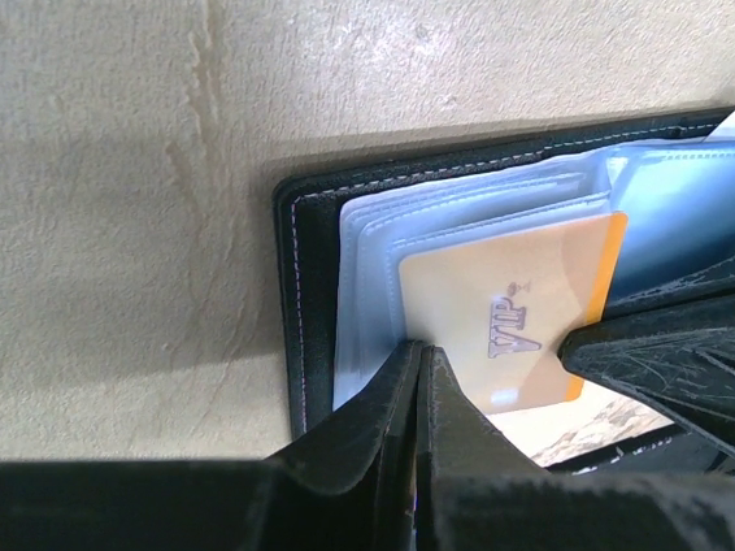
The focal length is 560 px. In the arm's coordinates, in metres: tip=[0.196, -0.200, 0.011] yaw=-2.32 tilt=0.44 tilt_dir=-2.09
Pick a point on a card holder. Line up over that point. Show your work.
Card holder: pixel (309, 198)
Where the gripper would land: (407, 329)
Error right in the image ≈ -0.021 m
Error up in the image ≈ 0.056 m
Image right, in the arm's axes = (cos(yaw), sin(yaw)) = (cos(-2.32), sin(-2.32)) = (-0.681, -0.732)
Image up, in the arm's axes = (-sin(yaw), cos(yaw)) = (0.732, -0.681)
Move = error right × image right + error up × image up = -0.021 × (-0.681, -0.732) + 0.056 × (0.732, -0.681) = (0.055, -0.023) m
New position = tip + move = (0.196, -0.200) + (0.055, -0.023) = (0.251, -0.223) m
Distance to move = √(0.055² + (-0.023)²) = 0.060 m
Already lined up (within 0.02 m)? 0.060 ≥ 0.02, so no
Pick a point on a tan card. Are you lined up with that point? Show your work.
Tan card: pixel (504, 290)
Where the gripper would land: (407, 329)
Error right in the image ≈ 0.022 m
Error up in the image ≈ 0.019 m
Image right, in the arm's axes = (cos(yaw), sin(yaw)) = (cos(-2.32), sin(-2.32)) = (-0.681, -0.732)
Image up, in the arm's axes = (-sin(yaw), cos(yaw)) = (0.732, -0.681)
Move = error right × image right + error up × image up = 0.022 × (-0.681, -0.732) + 0.019 × (0.732, -0.681) = (-0.001, -0.029) m
New position = tip + move = (0.196, -0.200) + (-0.001, -0.029) = (0.195, -0.229) m
Distance to move = √((-0.001)² + (-0.029)²) = 0.029 m
Lined up (within 0.02 m)? 0.029 ≥ 0.02, so no
